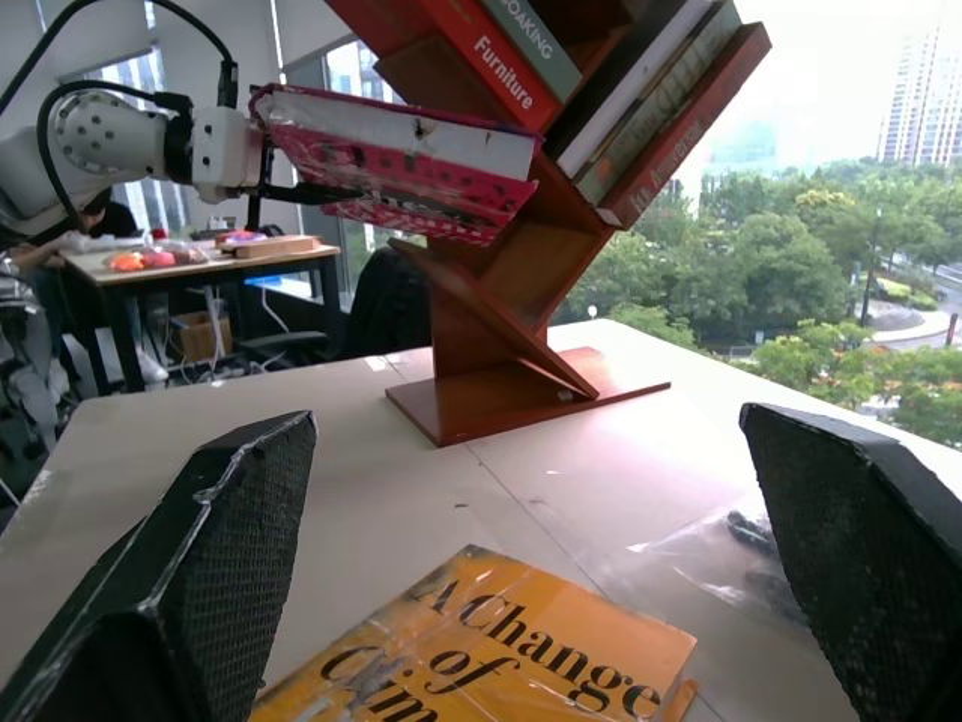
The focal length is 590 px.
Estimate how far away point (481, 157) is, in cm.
32.8
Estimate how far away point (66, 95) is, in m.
0.390
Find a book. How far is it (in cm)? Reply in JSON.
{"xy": [432, 173], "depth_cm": 35.1}
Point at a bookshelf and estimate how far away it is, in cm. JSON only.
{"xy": [538, 248], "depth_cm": 65.2}
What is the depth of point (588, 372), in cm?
73.3
